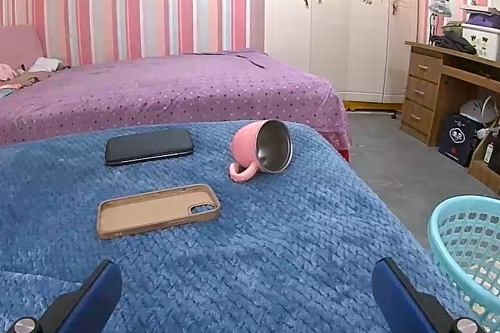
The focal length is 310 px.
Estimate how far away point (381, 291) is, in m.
0.100
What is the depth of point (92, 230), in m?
0.325
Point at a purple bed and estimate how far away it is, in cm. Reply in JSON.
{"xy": [146, 95], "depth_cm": 109.6}
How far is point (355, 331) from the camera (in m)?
0.215
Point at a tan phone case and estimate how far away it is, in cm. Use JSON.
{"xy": [158, 210], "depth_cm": 36.3}
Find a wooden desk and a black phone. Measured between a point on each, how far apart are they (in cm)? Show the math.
Wooden desk: pixel (458, 95), depth ≈ 176.5 cm
Black phone: pixel (148, 146), depth ≈ 50.0 cm
Offset in the image plane ≈ 179.1 cm
Depth offset = 176.5 - 50.0 = 126.5 cm
Distance = √(offset in the image plane² + depth offset²) = √(179.1² + 126.5²) = 219.3 cm
